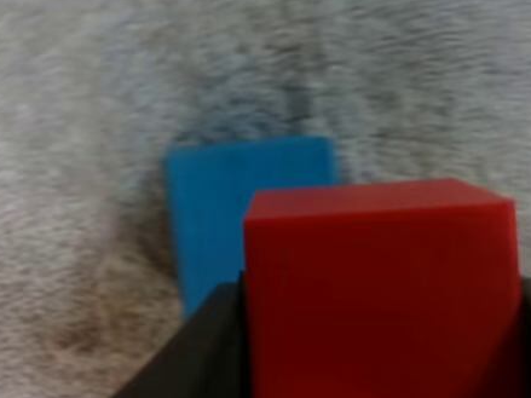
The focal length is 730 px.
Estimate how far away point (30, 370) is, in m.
0.188
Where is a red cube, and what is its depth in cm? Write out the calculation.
Pixel: (385, 287)
Edges: (246, 293), (519, 290)
Apparent span = √((519 − 246)² + (293 − 290)²) = 273 px
True span ≈ 3.5 cm
Depth = focal length × true span ÷ apparent span = 730 × 3.5 ÷ 273 = 9.4 cm
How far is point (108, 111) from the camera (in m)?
0.194
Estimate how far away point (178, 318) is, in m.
0.198
